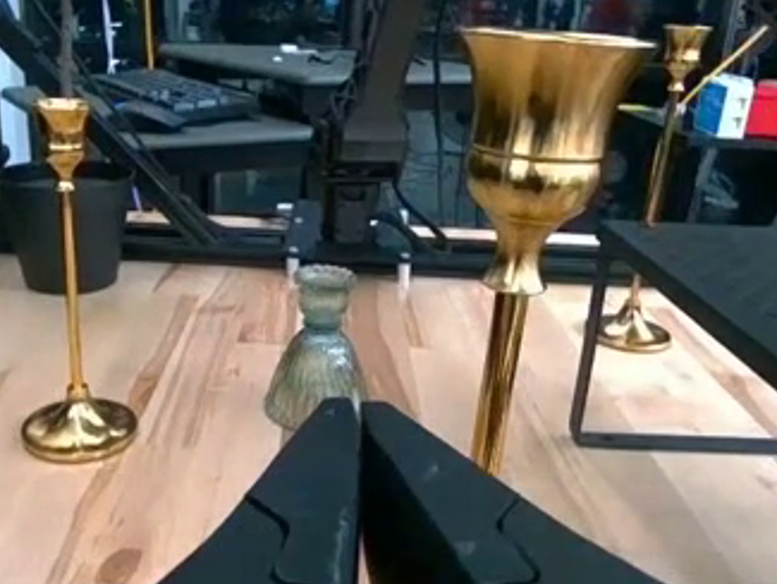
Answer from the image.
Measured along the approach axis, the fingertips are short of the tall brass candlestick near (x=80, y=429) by 29.9 cm.
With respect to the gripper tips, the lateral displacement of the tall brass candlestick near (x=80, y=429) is 13.7 cm left.
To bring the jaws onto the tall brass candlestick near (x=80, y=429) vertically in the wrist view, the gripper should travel 17.5 cm down.
